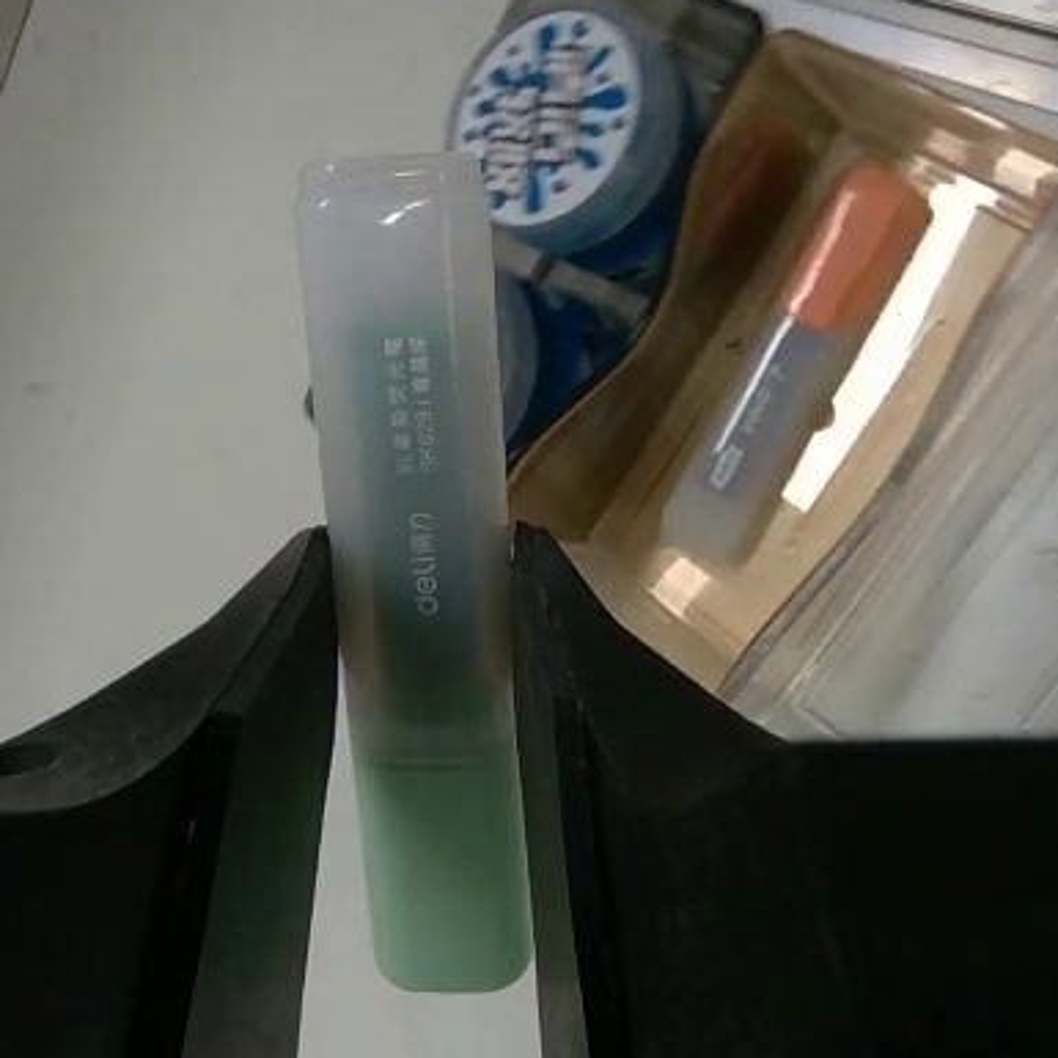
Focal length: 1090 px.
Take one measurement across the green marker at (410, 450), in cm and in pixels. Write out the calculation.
Physical size ~ 11.2 cm
Edges: (388, 157), (452, 993)
Apparent size = sqrt((452 - 388)**2 + (993 - 157)**2) = 838 px
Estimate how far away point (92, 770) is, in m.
0.07
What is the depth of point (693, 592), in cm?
32.0
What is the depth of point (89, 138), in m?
0.53
